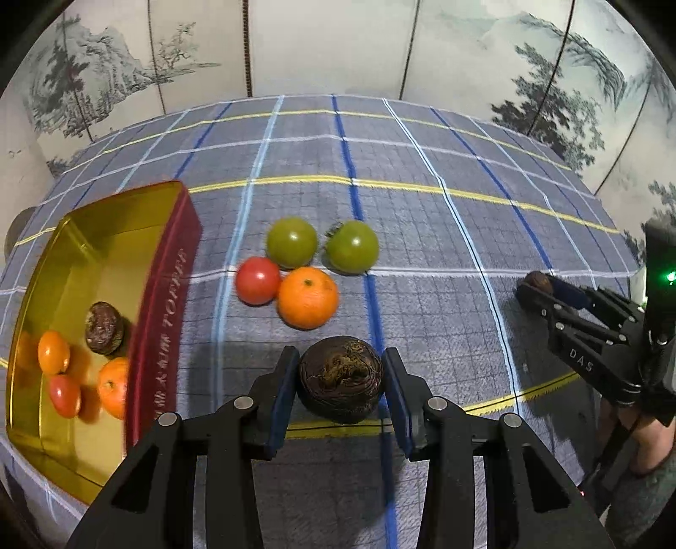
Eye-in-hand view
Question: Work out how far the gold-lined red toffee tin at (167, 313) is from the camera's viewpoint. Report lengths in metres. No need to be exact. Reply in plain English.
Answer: 0.14 m, roughly.

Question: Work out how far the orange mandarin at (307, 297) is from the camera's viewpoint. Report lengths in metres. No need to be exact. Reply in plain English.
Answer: 0.15 m, roughly.

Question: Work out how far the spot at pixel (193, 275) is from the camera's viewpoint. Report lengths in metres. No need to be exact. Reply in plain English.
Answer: 0.18 m, roughly.

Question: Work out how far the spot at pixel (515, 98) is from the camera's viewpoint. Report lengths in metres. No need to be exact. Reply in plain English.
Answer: 0.55 m, roughly.

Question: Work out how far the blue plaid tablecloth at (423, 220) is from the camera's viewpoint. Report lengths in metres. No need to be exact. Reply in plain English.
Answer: 0.23 m, roughly.

